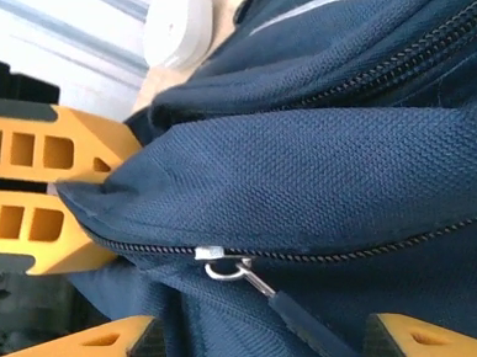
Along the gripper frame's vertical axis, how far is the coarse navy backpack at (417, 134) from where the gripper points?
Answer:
3.6 cm up
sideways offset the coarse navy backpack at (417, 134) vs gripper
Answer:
2.8 cm to the right
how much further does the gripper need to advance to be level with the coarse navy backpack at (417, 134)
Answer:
1.6 cm
